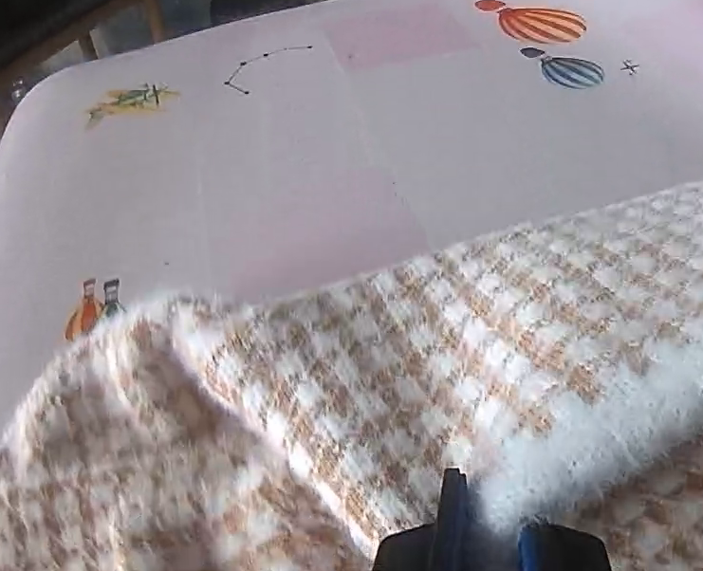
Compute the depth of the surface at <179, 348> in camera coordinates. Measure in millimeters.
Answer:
165 mm
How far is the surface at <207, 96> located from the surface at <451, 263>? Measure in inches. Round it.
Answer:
10 in
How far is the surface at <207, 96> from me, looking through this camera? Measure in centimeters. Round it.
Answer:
36 cm
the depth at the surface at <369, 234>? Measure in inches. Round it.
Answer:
10 in
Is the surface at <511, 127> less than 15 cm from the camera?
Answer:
No
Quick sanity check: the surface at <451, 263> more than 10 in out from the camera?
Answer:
No
